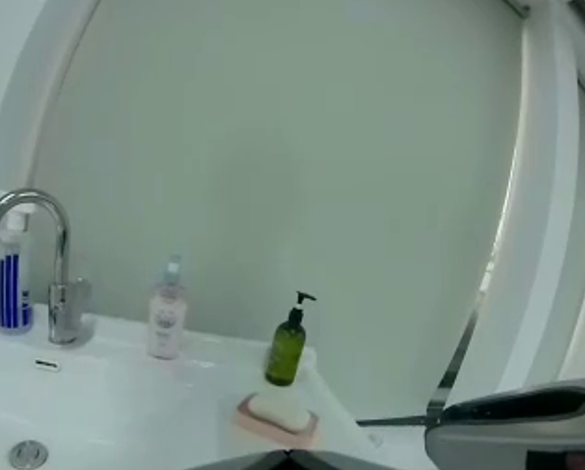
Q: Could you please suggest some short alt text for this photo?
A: Toiletries arranged along the edge of a white sink, seen from a wrist-mounted or hand-held camera.
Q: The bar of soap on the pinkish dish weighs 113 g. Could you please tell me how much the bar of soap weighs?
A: The bar of soap weighs 113 g.
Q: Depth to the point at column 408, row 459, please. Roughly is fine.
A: approximately 0.73 m
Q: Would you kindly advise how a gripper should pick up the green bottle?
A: Grip it gently around the body and keep it upright, avoiding the pump on top so that nothing is dispensed.
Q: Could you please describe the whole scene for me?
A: The photo shows a white sink with a curved chrome tap on the left and several bottles standing along its rim. A pale bar of soap rests on a pinkish dish near the front. Behind the sink is a large, plain grey-green panel, and part of a dark and grey device shows at the lower right.
